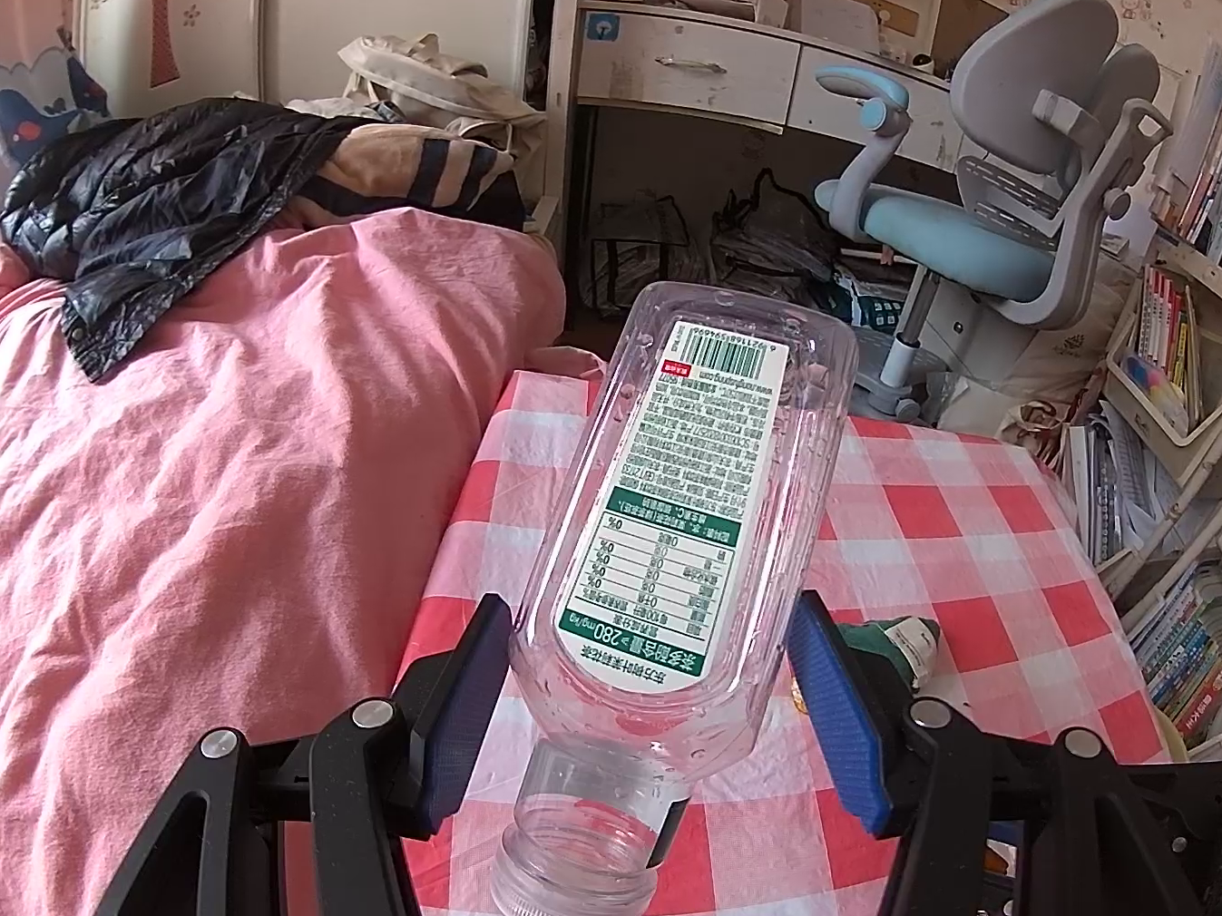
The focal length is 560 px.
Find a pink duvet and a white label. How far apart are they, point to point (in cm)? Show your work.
Pink duvet: pixel (183, 545), depth ~ 21.4 cm
White label: pixel (661, 550), depth ~ 11.8 cm
Gap in the image plane ~ 24.4 cm
Depth gap = 21.4 - 11.8 = 9.6 cm
Total distance = sqrt(gap in the image plane**2 + depth gap**2) = sqrt(24.4**2 + 9.6**2) = 26.2 cm
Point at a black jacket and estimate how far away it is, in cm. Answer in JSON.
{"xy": [229, 177], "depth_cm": 42.4}
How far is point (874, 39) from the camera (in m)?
1.111
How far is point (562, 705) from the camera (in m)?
0.108
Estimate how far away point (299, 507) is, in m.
0.261
